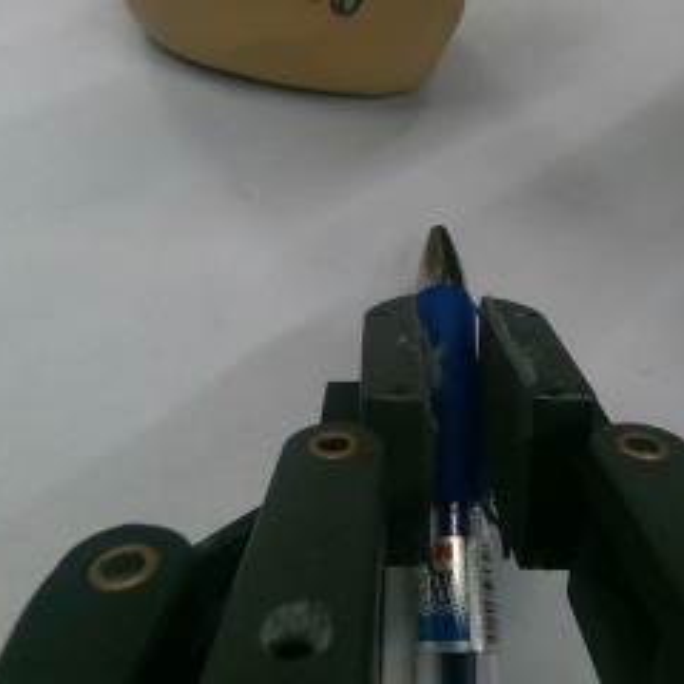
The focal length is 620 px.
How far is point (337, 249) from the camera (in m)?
0.129
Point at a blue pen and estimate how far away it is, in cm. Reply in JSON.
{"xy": [457, 619], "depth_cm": 7.8}
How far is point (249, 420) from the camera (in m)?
0.107
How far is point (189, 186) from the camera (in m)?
0.130
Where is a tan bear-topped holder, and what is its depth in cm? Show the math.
Location: (332, 47)
Edges: (166, 48), (446, 48)
Size in the image = 446 - 166 = 280 px
Physical size ≈ 6.4 cm
Distance from the camera = focal length × physical size / size in the image = 620 × 6.4 / 280 = 14.2 cm
